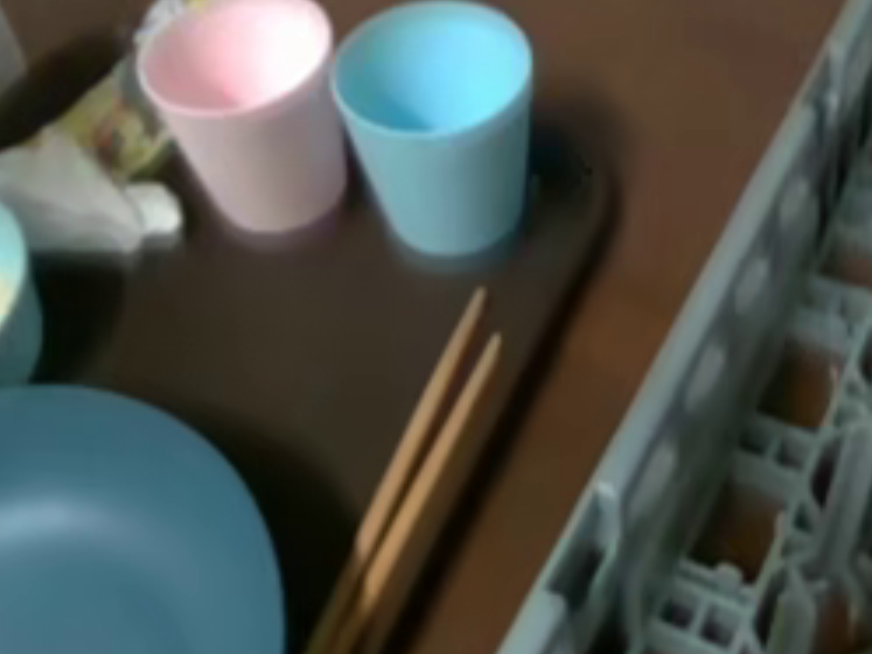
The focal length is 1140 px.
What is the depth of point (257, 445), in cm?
41.9
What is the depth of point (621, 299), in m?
0.46
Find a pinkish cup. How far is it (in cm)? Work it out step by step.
Location: (236, 57)
Endpoints: (186, 152), (327, 67)
Size in pixels = sqrt((327 - 186)^2 + (152 - 67)^2) = 165 px
Actual size ≈ 6.5 cm
Depth = focal length * actual size / size in pixels = 1140 * 6.5 / 165 = 44.9 cm
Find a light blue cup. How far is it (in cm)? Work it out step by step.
Location: (432, 64)
Endpoints: (432, 1), (432, 253)
Size in pixels = 253 - 1 = 252 px
Actual size ≈ 10.1 cm
Depth = focal length * actual size / size in pixels = 1140 * 10.1 / 252 = 45.7 cm
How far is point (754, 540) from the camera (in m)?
0.38
